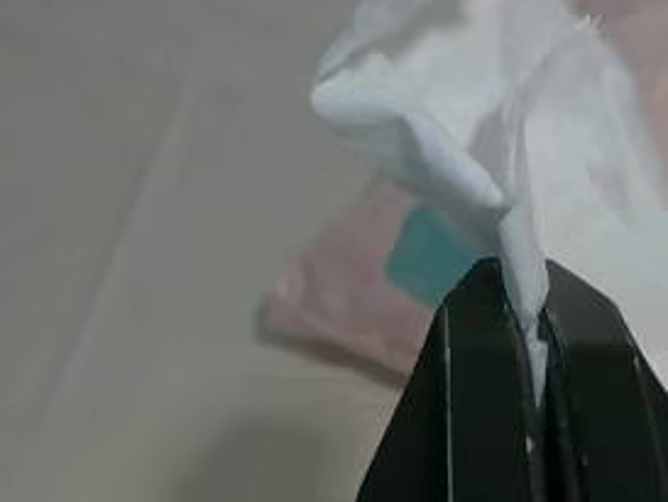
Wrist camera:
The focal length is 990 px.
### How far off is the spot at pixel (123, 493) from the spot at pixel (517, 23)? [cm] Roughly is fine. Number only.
38

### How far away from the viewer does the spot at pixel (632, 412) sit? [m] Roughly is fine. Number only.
0.08

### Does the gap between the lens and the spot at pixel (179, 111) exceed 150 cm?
no

